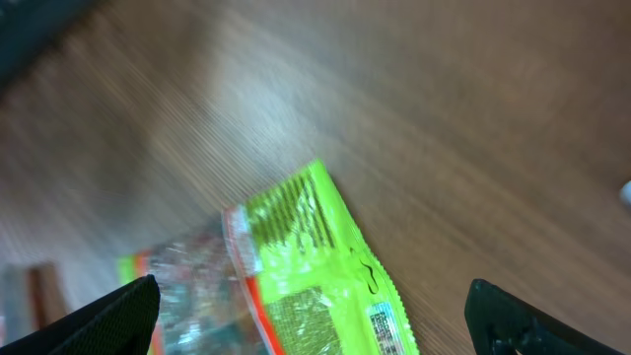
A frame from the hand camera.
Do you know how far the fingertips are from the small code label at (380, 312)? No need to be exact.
Approximately 5 inches
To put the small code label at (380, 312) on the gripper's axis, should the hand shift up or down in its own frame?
Down
